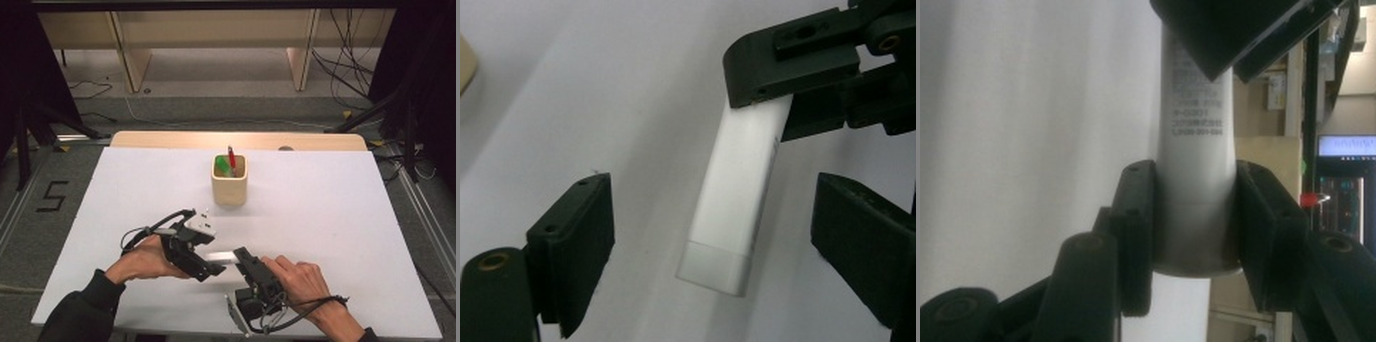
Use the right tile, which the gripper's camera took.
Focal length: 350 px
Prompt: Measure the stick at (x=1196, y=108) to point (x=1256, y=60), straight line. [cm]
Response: 6.1

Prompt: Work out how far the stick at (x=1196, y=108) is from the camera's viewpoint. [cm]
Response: 8.1

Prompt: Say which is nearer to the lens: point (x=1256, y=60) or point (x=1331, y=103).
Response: point (x=1256, y=60)

